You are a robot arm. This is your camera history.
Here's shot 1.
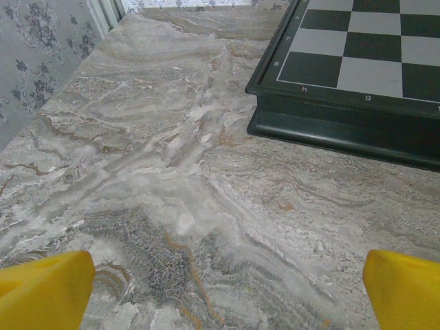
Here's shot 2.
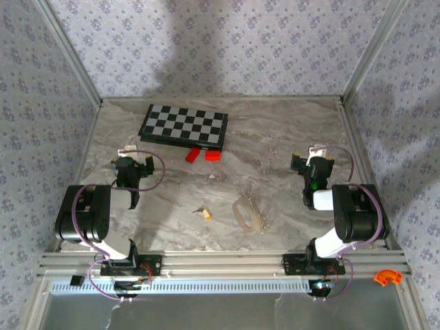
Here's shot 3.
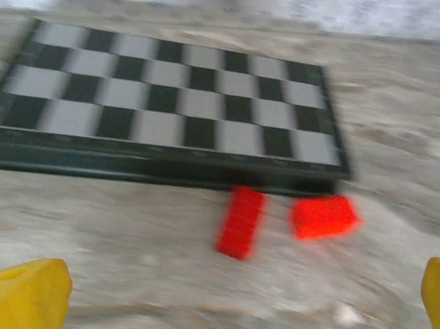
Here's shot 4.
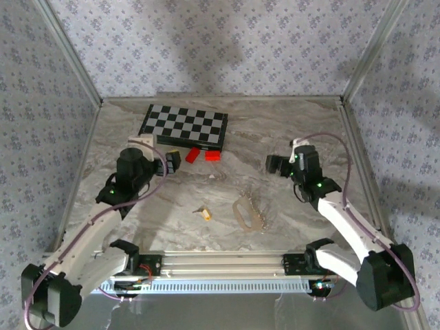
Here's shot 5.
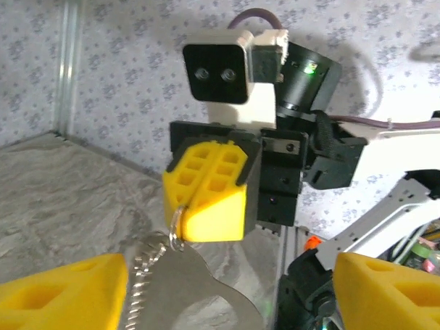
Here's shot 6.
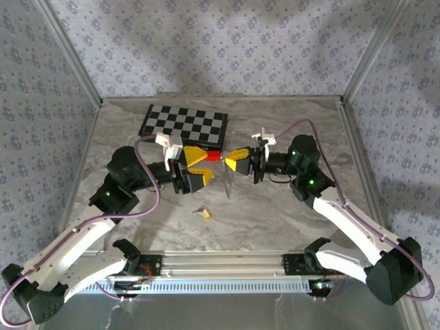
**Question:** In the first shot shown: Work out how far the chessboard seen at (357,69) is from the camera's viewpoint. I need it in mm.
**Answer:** about 190 millimeters

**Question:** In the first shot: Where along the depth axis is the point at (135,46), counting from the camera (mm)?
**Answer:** about 331 millimeters

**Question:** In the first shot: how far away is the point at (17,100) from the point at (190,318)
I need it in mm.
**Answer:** about 314 millimeters

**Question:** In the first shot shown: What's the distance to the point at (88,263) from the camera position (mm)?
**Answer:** about 92 millimeters

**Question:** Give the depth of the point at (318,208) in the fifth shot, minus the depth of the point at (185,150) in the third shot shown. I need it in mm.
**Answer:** 446 millimeters

